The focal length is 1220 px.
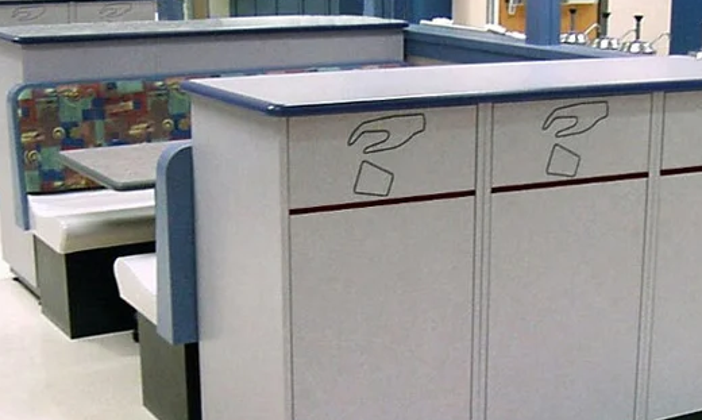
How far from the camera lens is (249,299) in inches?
135

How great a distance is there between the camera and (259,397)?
11.2 ft

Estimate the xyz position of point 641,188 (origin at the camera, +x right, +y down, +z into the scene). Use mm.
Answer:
(901, -67, 3733)

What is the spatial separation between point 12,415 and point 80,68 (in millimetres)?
1809

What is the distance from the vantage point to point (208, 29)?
5.79m

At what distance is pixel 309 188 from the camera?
320 centimetres

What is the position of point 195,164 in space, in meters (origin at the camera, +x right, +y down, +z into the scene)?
(-0.46, -0.14, 3.65)

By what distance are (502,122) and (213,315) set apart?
1.03m

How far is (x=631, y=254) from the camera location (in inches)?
148

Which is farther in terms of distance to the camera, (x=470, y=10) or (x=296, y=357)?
(x=470, y=10)

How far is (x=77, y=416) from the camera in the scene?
13.9 ft

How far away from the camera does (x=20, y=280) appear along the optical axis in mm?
5850

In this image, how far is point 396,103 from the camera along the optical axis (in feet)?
10.7

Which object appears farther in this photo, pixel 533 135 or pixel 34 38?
pixel 34 38

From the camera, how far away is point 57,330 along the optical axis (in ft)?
17.0

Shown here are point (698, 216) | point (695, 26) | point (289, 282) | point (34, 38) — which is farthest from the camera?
point (695, 26)

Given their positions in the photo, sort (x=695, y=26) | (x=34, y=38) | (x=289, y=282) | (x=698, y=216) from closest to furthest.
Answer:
(x=289, y=282) → (x=698, y=216) → (x=34, y=38) → (x=695, y=26)

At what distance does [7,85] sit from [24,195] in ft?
1.86

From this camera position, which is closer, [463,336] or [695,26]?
[463,336]

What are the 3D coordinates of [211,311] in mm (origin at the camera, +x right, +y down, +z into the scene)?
(-416, 302, 3657)

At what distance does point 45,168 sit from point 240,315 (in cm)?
216

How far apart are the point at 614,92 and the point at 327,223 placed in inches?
39.7

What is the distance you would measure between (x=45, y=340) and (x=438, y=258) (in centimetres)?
223
